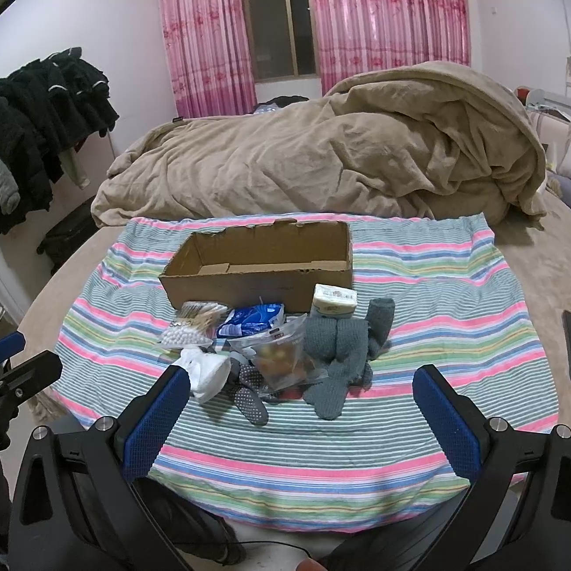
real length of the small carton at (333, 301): 4.6 centimeters.
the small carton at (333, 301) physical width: 3.3 centimeters.
